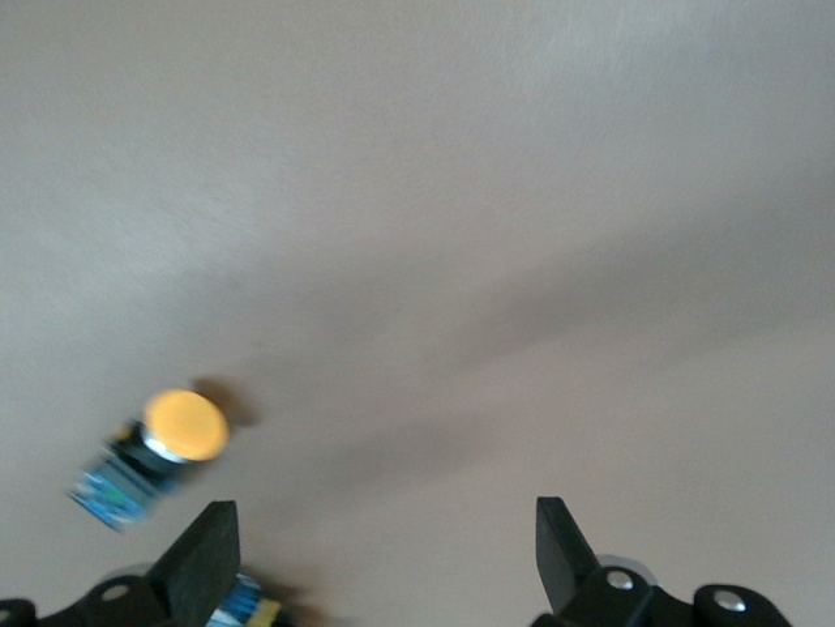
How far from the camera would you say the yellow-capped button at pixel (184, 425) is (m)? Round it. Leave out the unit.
0.25
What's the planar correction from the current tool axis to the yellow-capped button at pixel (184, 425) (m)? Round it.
0.11 left, 0.00 up
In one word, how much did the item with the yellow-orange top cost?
Unknown; the photo can't tell.
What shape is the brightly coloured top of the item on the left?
Round, like a disc
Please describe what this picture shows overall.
The photo looks down at a mostly bare, greyish surface with soft shadows across it. Black gripper fingers reach in from the bottom left and bottom right corners. On the left is a blurry item with a yellow-orange top and a blue end, and part of another blue and yellow item shows behind the left finger.
